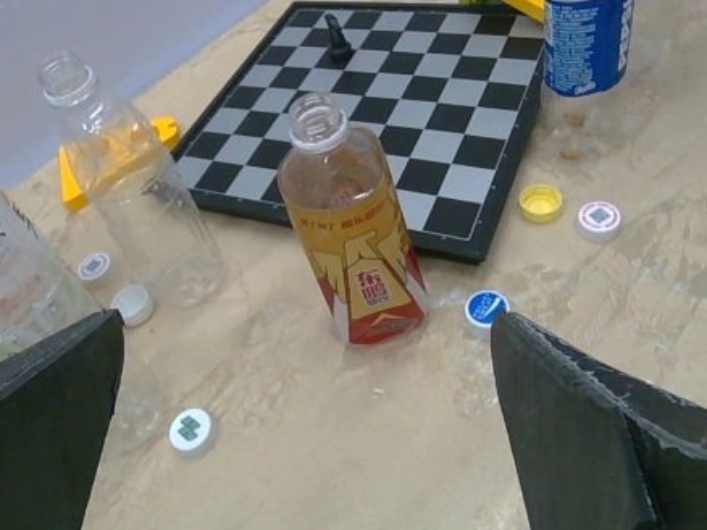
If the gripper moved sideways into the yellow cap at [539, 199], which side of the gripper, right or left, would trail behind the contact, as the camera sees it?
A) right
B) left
B) left
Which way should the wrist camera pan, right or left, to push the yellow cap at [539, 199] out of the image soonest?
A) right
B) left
B) left
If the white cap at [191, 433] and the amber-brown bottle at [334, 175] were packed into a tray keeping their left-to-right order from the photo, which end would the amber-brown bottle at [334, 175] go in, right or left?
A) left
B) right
B) right
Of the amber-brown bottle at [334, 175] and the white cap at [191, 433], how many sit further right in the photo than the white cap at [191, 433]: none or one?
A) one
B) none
A) one
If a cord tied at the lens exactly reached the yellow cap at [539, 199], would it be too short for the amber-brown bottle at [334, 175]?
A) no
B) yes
A) no
